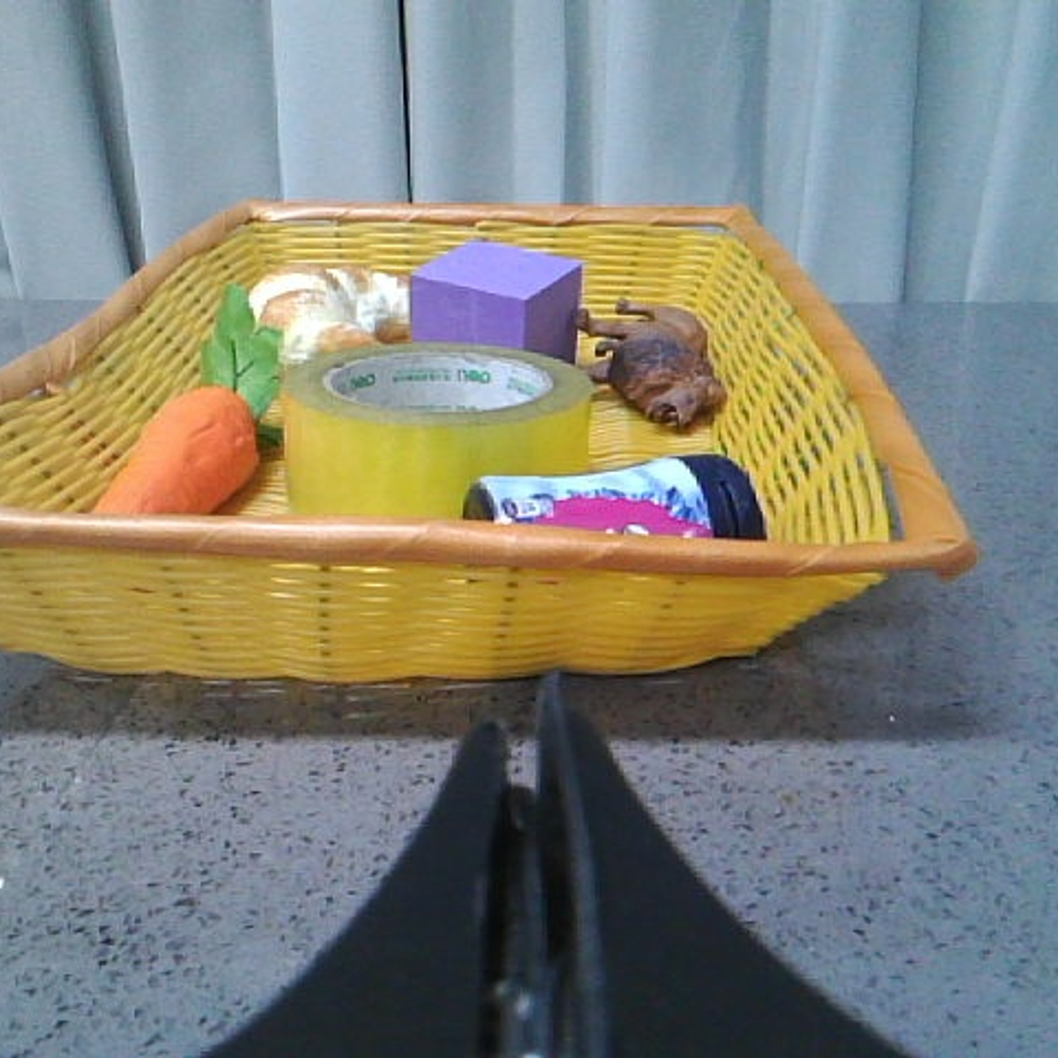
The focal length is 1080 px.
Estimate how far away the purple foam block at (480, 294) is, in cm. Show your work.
Actual size: about 7.9 cm
Endpoints: (410, 284), (578, 309)
Apparent size = sqrt((578 - 410)^2 + (309 - 284)^2) = 170 px
Depth = focal length * actual size / apparent size = 1080 * 7.9 / 170 = 50.2 cm
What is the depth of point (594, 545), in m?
0.248
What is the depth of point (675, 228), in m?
0.587
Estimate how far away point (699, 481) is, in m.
0.304
